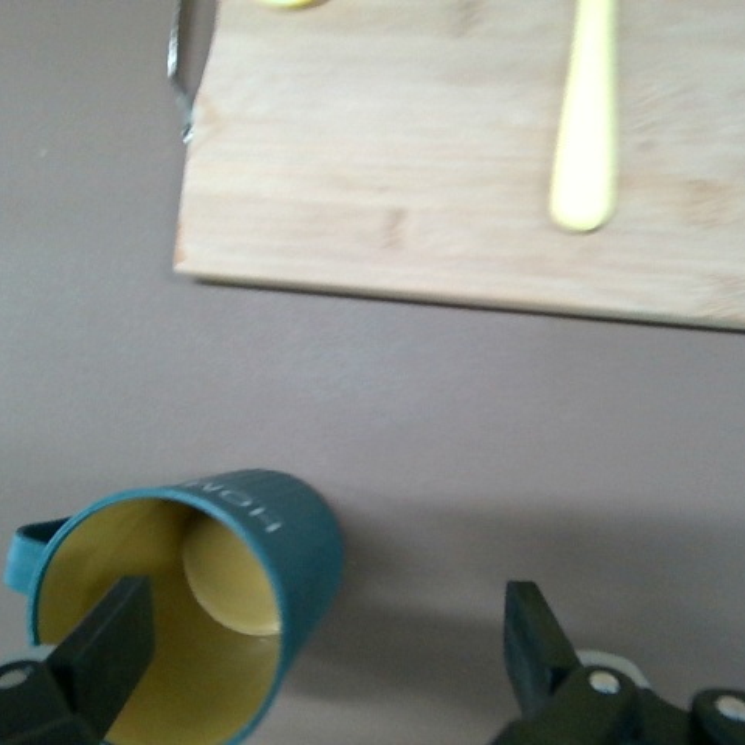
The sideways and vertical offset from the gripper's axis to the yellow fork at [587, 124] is ten centimetres to the right and fifteen centimetres up.
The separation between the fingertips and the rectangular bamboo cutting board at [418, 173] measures eighteen centimetres.
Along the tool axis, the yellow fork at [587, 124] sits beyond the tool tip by nine centimetres.
